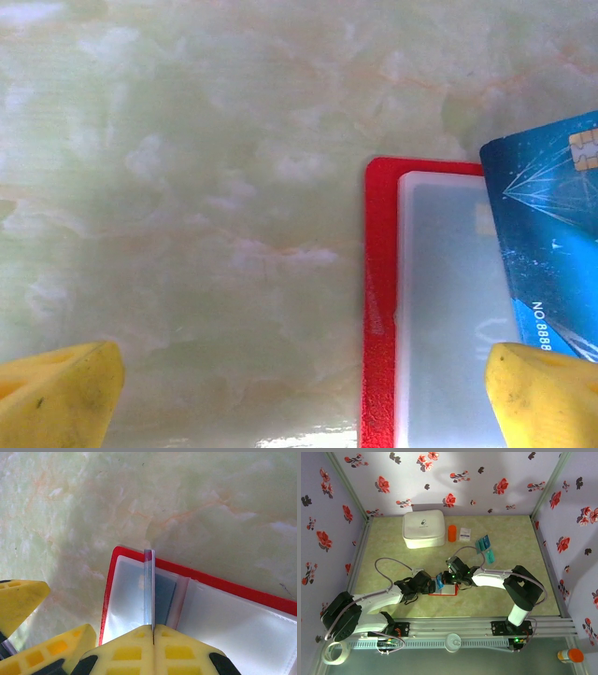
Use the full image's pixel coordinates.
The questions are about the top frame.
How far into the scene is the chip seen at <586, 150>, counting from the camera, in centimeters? About 10.7 centimeters
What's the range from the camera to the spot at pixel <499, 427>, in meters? About 0.121 meters
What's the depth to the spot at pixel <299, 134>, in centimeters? About 12.7 centimeters
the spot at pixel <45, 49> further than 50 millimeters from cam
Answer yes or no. Yes
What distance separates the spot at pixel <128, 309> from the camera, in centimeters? About 11.5 centimeters
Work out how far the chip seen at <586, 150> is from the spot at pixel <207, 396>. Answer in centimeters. About 13.7 centimeters
